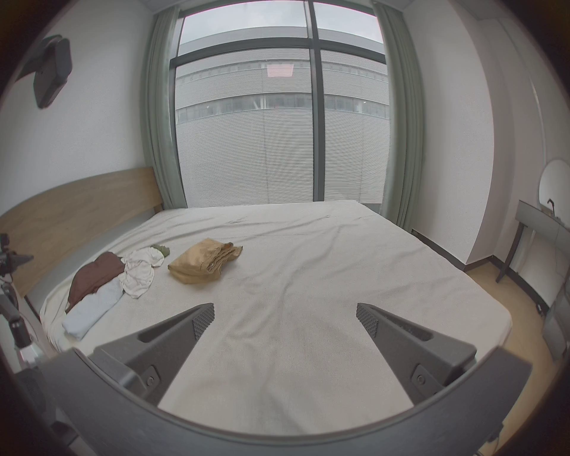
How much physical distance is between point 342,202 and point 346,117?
2.583 feet

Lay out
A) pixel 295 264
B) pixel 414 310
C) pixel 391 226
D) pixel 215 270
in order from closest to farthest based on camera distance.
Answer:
pixel 414 310
pixel 215 270
pixel 295 264
pixel 391 226

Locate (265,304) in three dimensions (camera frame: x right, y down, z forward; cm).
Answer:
(-5.2, 20.4, 39.2)

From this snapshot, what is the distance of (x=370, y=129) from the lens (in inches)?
46.71

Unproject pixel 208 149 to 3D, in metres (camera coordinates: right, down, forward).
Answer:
(-0.734, -0.767, 1.303)

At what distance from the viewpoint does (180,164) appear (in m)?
1.32

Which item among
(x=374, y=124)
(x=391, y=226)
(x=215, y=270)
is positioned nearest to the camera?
(x=215, y=270)

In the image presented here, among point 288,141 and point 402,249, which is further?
point 288,141

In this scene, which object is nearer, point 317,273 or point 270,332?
point 270,332

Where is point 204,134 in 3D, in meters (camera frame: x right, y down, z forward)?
(-0.768, -0.906, 1.244)

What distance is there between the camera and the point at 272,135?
130.3 cm

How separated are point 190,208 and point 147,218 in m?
0.46

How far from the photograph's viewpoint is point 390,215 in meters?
1.37

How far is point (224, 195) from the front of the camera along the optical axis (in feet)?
4.83

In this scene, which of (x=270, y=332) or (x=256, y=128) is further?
(x=256, y=128)

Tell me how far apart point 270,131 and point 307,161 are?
45.4 cm

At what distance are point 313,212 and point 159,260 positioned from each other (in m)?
0.96

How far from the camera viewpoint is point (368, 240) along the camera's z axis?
0.69m

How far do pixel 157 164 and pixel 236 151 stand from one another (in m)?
0.78

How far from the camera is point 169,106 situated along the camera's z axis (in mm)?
1021

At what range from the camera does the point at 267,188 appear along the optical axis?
147.9 centimetres

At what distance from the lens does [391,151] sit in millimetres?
1166

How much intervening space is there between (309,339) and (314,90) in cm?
168.0
